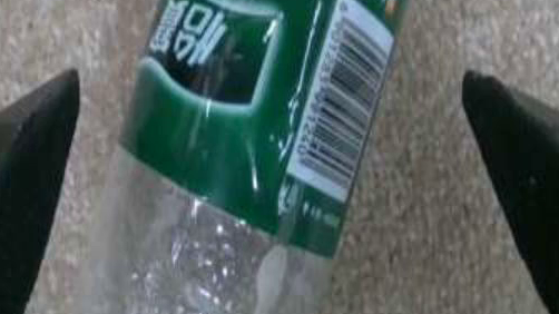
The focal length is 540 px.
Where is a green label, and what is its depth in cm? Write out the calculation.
Pixel: (264, 66)
Edges: (152, 24), (380, 89)
Span in the image = sqrt((380 - 152)^2 + (89 - 24)^2) = 237 px
Real span: about 5.5 cm
Distance = focal length * real span / span in the image = 540 * 5.5 / 237 = 12.5 cm
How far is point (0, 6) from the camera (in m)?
0.167
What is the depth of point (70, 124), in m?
0.126
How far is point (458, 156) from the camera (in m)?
0.173
